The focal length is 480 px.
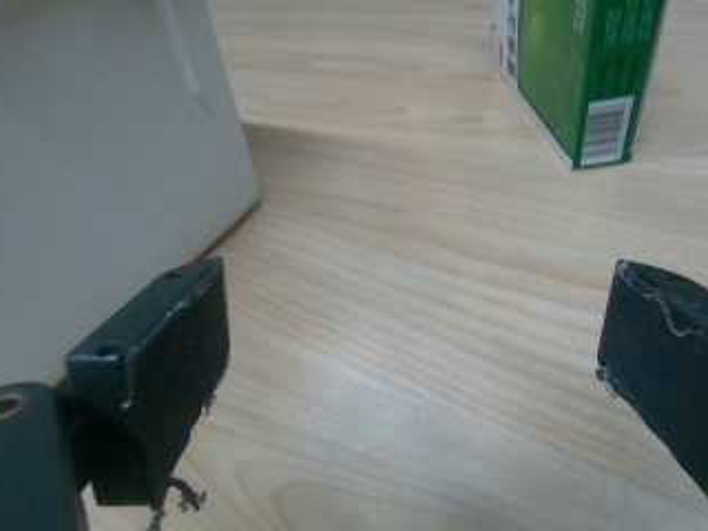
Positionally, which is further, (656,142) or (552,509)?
(656,142)

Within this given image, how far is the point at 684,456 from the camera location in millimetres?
73

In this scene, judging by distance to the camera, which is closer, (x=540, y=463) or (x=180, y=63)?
(x=540, y=463)

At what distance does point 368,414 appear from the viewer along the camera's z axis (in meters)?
0.15

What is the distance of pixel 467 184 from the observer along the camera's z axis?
0.23 metres

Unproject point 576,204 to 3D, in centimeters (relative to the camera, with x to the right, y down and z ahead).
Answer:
(9.7, -2.7, 20.6)

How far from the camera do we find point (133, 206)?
0.18 meters

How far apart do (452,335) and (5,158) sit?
5.71 inches

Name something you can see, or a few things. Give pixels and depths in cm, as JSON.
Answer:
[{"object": "box wall", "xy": [54, 167], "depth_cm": 14.8}]

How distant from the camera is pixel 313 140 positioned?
287 mm

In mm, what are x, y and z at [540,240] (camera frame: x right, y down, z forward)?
(76, -10, 193)

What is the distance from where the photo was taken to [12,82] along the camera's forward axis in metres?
0.13

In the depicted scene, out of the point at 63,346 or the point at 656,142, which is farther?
the point at 656,142

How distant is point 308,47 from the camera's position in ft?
1.37

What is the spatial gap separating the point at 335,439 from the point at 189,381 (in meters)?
0.07

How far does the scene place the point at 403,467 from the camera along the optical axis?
0.13 m

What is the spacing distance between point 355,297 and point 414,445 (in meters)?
0.06

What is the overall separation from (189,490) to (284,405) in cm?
3.6
